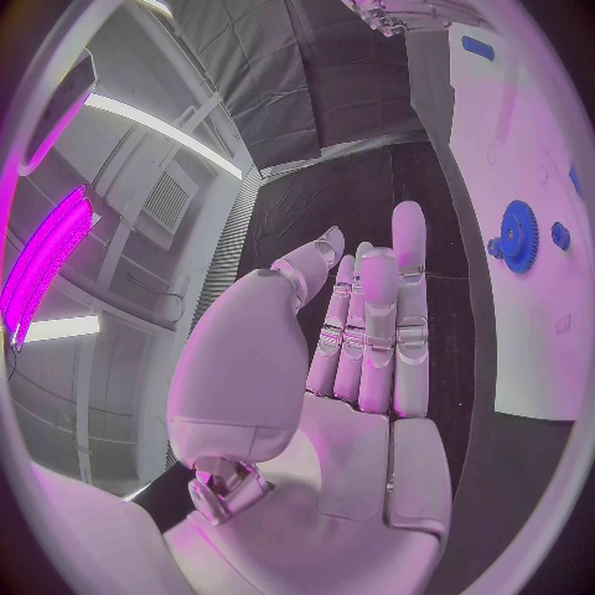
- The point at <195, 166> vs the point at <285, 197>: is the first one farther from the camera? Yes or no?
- yes
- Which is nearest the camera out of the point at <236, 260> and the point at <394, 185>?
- the point at <394, 185>
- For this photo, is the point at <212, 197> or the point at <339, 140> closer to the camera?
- the point at <339, 140>
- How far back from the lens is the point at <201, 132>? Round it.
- around 5 ft
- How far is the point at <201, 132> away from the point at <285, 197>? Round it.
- around 6 ft
